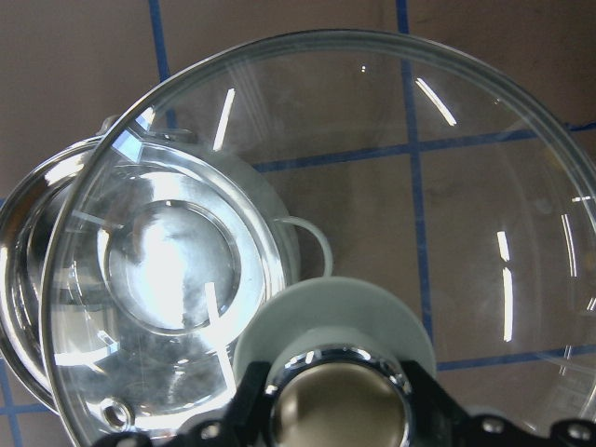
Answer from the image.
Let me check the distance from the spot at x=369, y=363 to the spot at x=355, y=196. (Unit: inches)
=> A string stretched from the spot at x=369, y=363 to the spot at x=355, y=196 would measure 11.6 in.
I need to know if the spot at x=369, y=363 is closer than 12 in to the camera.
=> Yes
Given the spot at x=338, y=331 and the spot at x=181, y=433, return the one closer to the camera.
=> Looking at the spot at x=338, y=331 and the spot at x=181, y=433, what sits nearer the lens is the spot at x=181, y=433.
